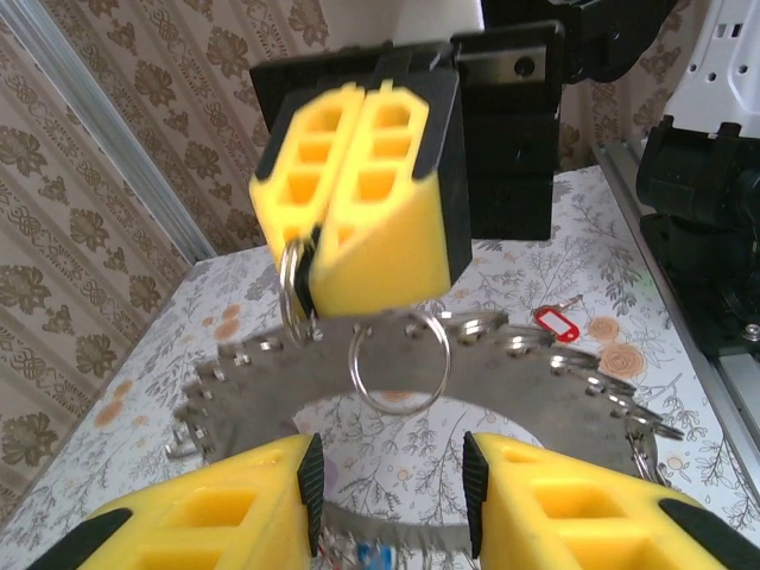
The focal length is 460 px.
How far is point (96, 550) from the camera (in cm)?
5.5
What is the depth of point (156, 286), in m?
0.822
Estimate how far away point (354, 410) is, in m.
0.461
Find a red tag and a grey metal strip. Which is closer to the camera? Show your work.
Red tag: pixel (548, 317), depth ~ 46.1 cm
Grey metal strip: pixel (146, 181), depth ~ 81.4 cm
Comparison: 46.1 < 81.4
Closer: red tag
